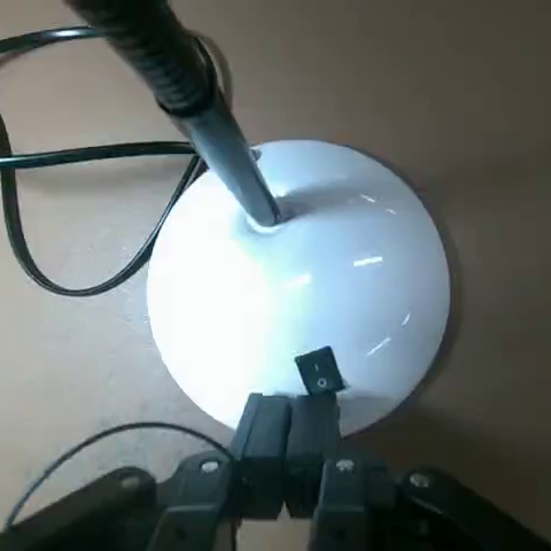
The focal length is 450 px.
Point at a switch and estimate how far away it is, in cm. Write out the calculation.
Location: (318, 372)
Edges: (302, 379), (337, 367)
Apparent size = sqrt((337 - 302)**2 + (379 - 367)**2) = 37 px
Real size ~ 1.5 cm
Distance from the camera = focal length * real size / apparent size = 450 * 1.5 / 37 = 18.2 cm
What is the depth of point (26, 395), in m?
0.21
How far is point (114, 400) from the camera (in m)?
0.21
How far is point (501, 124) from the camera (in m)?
0.21
